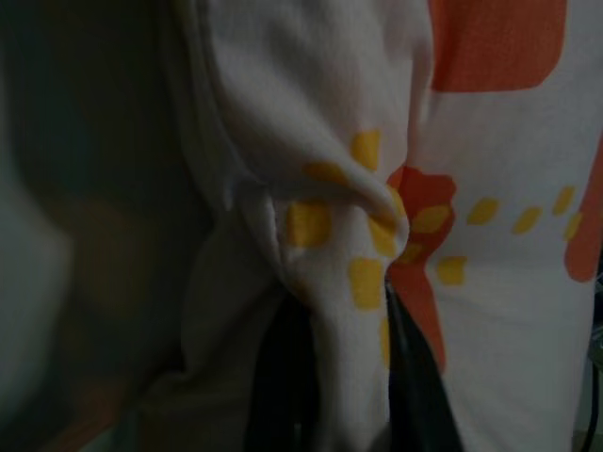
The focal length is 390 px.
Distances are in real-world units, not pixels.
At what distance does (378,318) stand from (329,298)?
10mm

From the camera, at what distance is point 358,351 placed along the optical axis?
7.0 cm

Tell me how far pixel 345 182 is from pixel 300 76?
21mm

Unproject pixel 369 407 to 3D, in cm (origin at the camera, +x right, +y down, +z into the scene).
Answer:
(1.2, 3.3, 7.0)

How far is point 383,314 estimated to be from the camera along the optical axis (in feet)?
0.238

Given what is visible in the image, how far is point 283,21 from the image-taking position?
0.208ft

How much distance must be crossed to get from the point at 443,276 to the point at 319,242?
59 millimetres

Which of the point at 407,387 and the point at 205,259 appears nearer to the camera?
the point at 407,387

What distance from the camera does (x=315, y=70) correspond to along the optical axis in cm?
6.7

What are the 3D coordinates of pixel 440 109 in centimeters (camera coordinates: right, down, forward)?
(3.3, -2.8, 9.4)

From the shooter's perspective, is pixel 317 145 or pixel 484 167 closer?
pixel 317 145

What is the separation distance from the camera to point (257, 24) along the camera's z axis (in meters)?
0.063

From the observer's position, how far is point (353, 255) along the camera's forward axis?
7.3cm

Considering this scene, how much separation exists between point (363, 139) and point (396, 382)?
4.6 cm

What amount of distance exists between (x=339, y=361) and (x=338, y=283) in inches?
0.56

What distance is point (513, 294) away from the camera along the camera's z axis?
0.405 ft

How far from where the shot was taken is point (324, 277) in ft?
0.233

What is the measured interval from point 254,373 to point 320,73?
5.4 centimetres

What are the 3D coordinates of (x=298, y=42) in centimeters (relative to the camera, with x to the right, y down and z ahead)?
(-0.1, -3.1, 6.4)

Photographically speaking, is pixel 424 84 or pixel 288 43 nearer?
pixel 288 43

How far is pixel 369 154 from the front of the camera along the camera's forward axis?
7.5 centimetres
